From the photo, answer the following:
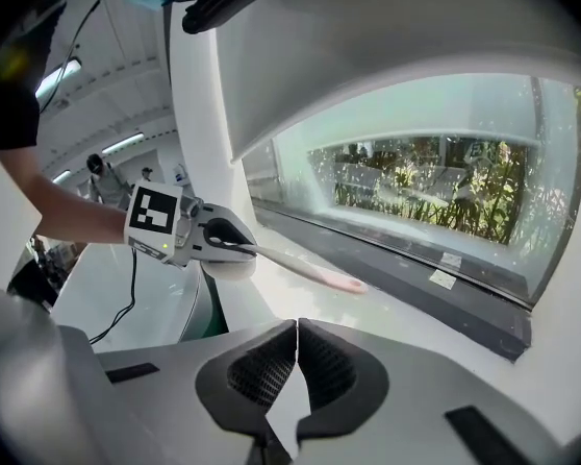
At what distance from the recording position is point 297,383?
0.520 ft

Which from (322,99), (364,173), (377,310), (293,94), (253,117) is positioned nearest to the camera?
(322,99)

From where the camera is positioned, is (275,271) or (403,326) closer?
(403,326)

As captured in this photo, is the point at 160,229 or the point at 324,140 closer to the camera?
the point at 160,229

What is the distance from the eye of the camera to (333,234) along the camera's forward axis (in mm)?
460

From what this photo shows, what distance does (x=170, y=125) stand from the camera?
10.865 ft

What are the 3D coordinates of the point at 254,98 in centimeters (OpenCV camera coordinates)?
(-7.8, -28.6, 27.8)

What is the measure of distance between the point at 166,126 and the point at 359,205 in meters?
5.37

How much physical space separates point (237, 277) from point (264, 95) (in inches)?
13.11

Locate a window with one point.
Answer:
(434,198)

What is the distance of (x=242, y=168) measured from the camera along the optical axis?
0.60m

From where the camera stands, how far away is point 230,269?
24.6cm

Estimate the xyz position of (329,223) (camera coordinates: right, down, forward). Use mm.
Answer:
(135, -31, 535)

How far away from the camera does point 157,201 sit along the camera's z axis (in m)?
0.15

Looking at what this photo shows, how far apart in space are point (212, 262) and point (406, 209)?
536 mm

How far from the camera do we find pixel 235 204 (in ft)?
2.07

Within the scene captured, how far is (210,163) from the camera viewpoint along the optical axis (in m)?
0.53

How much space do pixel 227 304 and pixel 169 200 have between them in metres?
0.25
